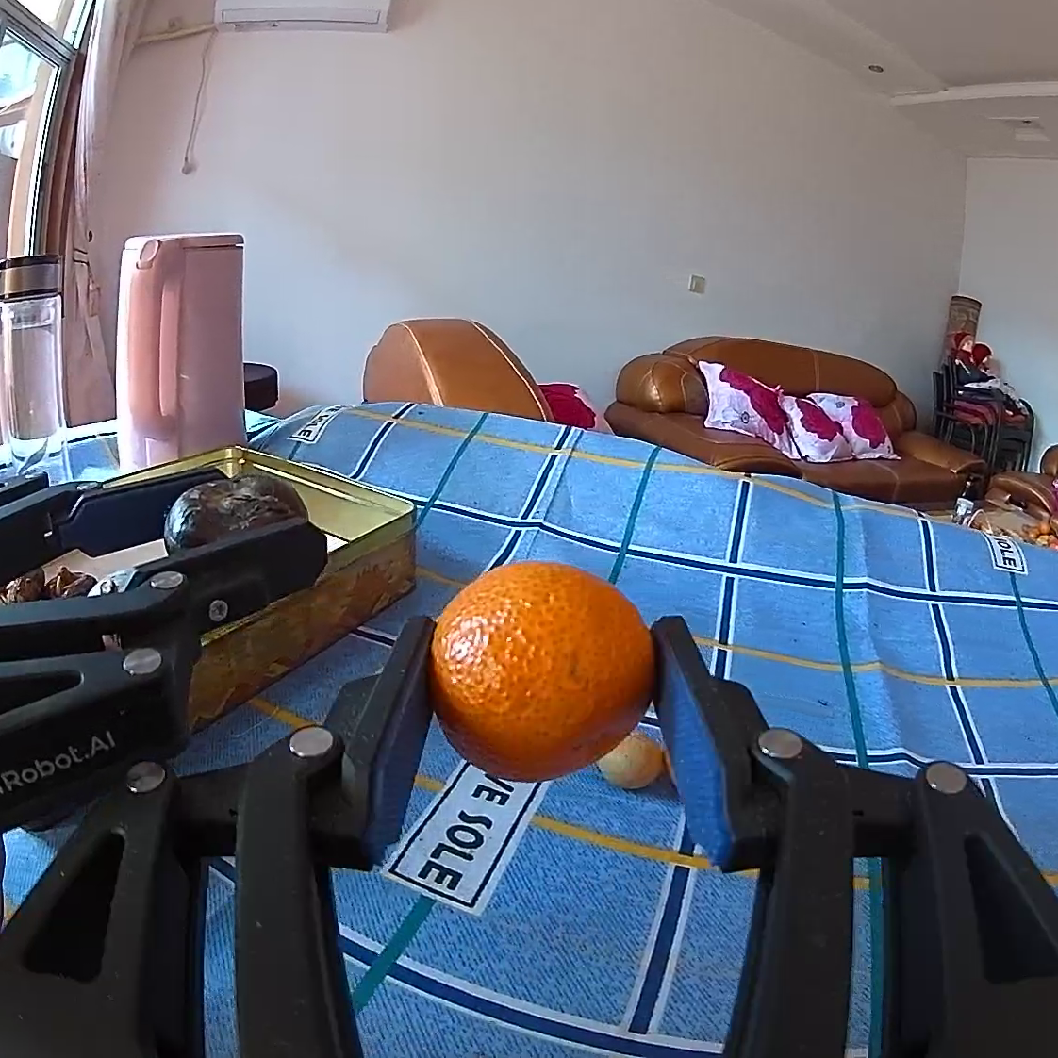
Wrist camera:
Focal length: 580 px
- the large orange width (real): 0.04 meters
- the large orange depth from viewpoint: 0.09 meters
